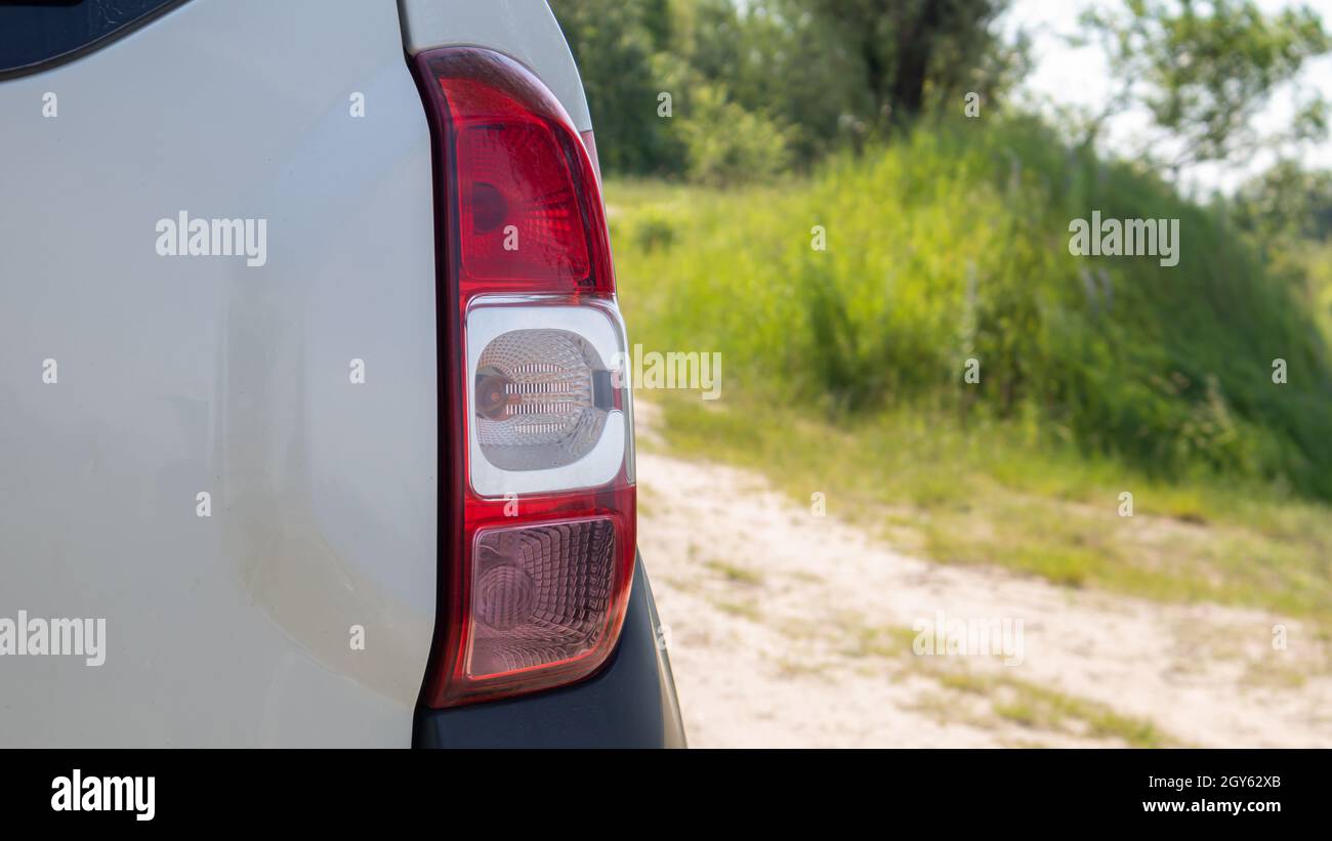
Please, the length of the tail light housing seen at (527, 388)? Measure in metres. 0.402
Any idea how wide the clear reverse light lens seen at (540, 594) is? Measure in metres. 0.102
Jaw opening for the white turn signal lens seen at (545, 396)? Measure in metres. 0.101
